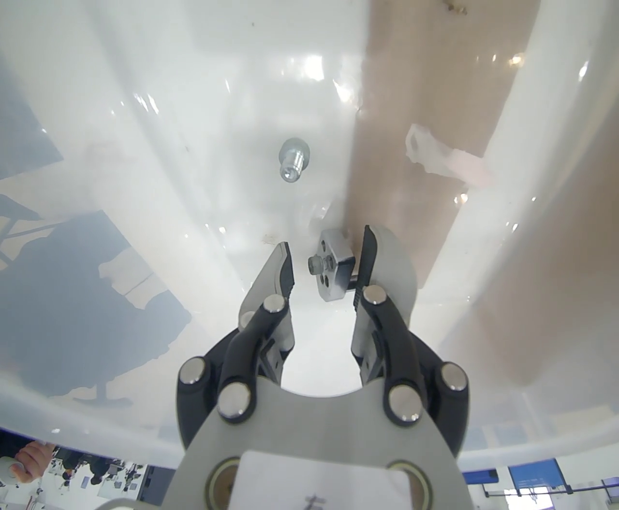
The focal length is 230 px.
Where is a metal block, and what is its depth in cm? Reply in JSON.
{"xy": [331, 268], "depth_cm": 11.4}
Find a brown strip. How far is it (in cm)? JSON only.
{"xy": [402, 97], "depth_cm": 8.6}
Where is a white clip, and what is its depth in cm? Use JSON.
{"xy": [445, 162], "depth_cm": 10.3}
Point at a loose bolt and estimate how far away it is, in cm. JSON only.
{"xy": [292, 163], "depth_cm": 8.7}
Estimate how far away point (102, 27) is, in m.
0.07
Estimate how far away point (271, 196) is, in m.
0.12
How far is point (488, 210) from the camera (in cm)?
12.2
